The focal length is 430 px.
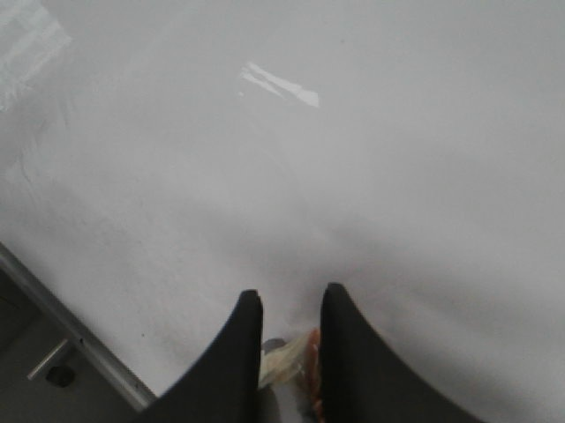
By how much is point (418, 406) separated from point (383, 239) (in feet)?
0.428

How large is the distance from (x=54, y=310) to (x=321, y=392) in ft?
1.136

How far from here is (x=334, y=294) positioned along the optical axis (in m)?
0.105

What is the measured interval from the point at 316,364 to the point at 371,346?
0.012 meters

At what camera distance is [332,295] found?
0.105m

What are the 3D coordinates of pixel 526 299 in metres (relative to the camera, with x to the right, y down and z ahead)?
(0.096, 0.039, 0.175)

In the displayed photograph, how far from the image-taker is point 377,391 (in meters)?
0.068

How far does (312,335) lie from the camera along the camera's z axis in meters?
0.087

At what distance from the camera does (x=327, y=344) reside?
8.4 centimetres

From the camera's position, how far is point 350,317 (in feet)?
0.308

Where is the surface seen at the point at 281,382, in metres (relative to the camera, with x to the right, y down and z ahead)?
(-0.001, 0.041, 0.099)

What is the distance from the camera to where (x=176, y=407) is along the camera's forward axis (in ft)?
0.211

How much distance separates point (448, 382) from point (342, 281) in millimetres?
60

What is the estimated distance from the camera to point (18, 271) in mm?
376

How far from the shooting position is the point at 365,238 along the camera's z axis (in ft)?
0.639

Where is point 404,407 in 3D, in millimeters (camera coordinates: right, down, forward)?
(17, 30, 63)
